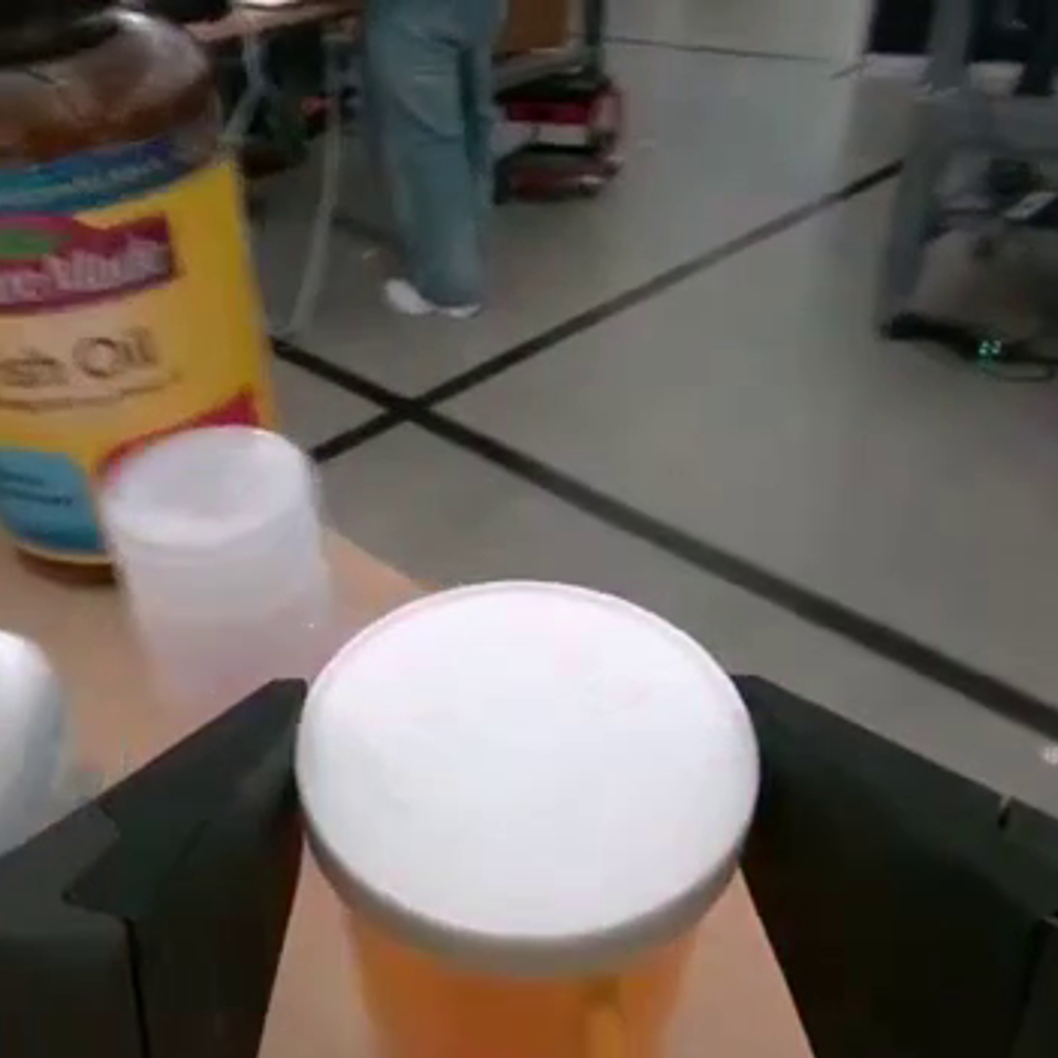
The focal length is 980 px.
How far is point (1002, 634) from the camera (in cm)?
154.0
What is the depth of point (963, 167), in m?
2.156
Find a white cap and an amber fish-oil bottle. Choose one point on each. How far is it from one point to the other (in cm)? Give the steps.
White cap: pixel (522, 776), depth ≈ 8.8 cm
Amber fish-oil bottle: pixel (49, 272), depth ≈ 17.6 cm
Difference across the image ≈ 10.3 cm
Depth difference = 17.6 - 8.8 = 8.8 cm
Distance = sqrt(difference across the image^2 + depth difference^2) = sqrt(10.3^2 + 8.8^2) = 13.5 cm
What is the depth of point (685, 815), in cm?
8.4
